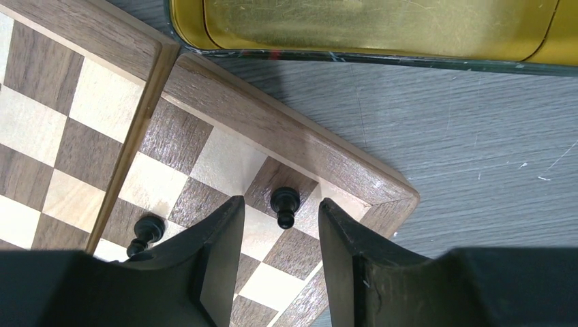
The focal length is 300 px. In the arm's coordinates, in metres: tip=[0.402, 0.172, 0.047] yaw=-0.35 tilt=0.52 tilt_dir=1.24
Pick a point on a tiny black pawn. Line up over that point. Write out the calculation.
Tiny black pawn: pixel (285, 201)
Spot straight below the gripper: (279, 202)
Gap right in the image: about 0.004 m
Gap up in the image: about 0.001 m
Image right, in the arm's axes = (cos(yaw), sin(yaw)) = (cos(-0.35), sin(-0.35)) = (0.939, -0.343)
Image up, in the arm's axes = (-sin(yaw), cos(yaw)) = (0.343, 0.939)
Move = gap right * image right + gap up * image up = 0.004 * (0.939, -0.343) + 0.001 * (0.343, 0.939) = (0.004, 0.000) m
New position = tip + move = (0.402, 0.172) + (0.004, 0.000) = (0.406, 0.172) m
Length of the move = sqrt(0.004^2 + 0.000^2) = 0.004 m
Lined up already (within 0.02 m)? 0.004 < 0.02, so yes
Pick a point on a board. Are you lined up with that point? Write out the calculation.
Board: pixel (87, 64)
Spot straight below the gripper: (279, 202)
Gap right in the image: about -0.084 m
Gap up in the image: about 0.067 m
Image right, in the arm's axes = (cos(yaw), sin(yaw)) = (cos(-0.35), sin(-0.35)) = (0.939, -0.343)
Image up, in the arm's axes = (-sin(yaw), cos(yaw)) = (0.343, 0.939)
Move = gap right * image right + gap up * image up = -0.084 * (0.939, -0.343) + 0.067 * (0.343, 0.939) = (-0.056, 0.092) m
New position = tip + move = (0.402, 0.172) + (-0.056, 0.092) = (0.346, 0.264) m
Length of the move = sqrt((-0.056)^2 + 0.092^2) = 0.108 m
Lined up (within 0.02 m)? 0.108 >= 0.02, so no
